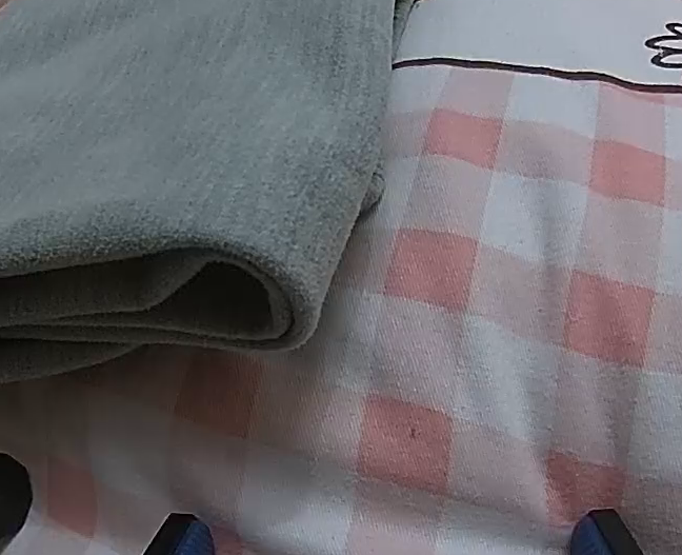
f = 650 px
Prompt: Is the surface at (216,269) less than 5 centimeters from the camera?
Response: No

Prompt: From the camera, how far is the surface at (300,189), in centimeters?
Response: I'd estimate 9.5 centimeters.

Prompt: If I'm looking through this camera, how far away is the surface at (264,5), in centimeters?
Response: Roughly 13.4 centimeters.

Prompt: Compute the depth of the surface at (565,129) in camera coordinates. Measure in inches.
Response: Approximately 5.4 inches.

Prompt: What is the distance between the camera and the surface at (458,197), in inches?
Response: Depth: 5.0 inches.

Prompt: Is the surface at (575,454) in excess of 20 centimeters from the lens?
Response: No

